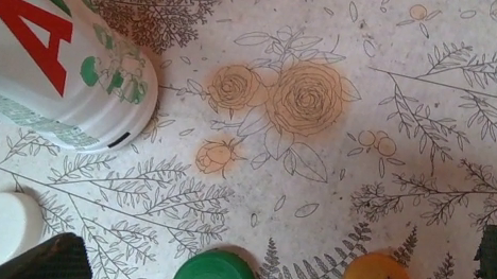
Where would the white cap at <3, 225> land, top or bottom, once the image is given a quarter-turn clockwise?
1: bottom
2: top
2

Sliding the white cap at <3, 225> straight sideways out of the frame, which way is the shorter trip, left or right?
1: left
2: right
1

